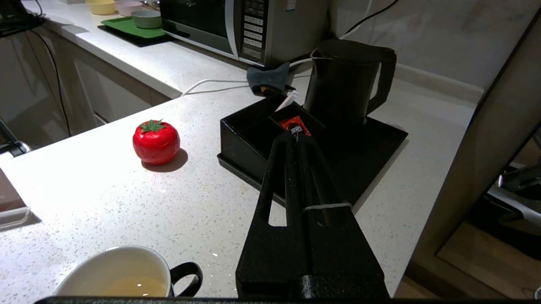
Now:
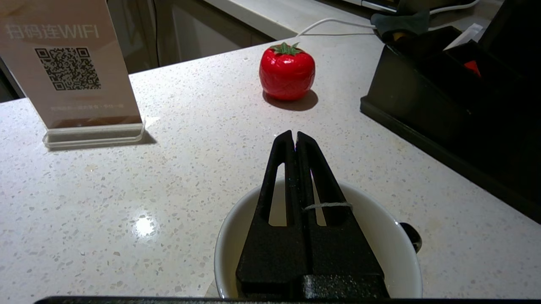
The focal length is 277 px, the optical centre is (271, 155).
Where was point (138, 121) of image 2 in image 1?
[23, 205]
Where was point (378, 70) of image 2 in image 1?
[221, 137]
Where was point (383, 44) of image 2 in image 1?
[252, 96]
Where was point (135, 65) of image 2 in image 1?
[42, 115]
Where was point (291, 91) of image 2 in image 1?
[160, 158]
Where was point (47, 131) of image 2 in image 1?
out of view
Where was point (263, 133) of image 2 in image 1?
[137, 196]
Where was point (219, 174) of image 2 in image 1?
[95, 239]
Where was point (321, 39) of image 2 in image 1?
[202, 96]
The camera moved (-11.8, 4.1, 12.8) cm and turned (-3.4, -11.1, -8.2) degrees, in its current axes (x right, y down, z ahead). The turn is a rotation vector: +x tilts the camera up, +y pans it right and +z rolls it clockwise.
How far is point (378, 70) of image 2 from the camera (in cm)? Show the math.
Same point in image 1: (221, 137)
Lens distortion: small
With the camera's turn undone = (221, 137) rotated by (3.4, 11.1, 8.2) degrees = (279, 118)
Parallax in x = 279 − 378 = -99 px
Pixels from centre = 279 − 271 = 8 px
Depth = (focal length × move right − pixels from centre × move ahead) ÷ parallax = (277 × (-11.8) − 8 × 12.8) ÷ (-99) = (-3268.6 − 102.4) ÷ (-99) = -3371 ÷ (-99) = 34.1 cm
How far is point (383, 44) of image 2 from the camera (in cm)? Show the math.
Same point in image 1: (252, 96)
Lens distortion: small
With the camera's turn undone = (252, 96) rotated by (3.4, 11.1, 8.2) degrees = (316, 80)
Parallax in x = 316 − 383 = -67 px
Pixels from centre = 316 − 271 = 45 px
Depth = (focal length × move right − pixels from centre × move ahead) ÷ parallax = (277 × (-11.8) − 45 × 12.8) ÷ (-67) = (-3268.6 − 576) ÷ (-67) = -3844.6 ÷ (-67) = 57.4 cm
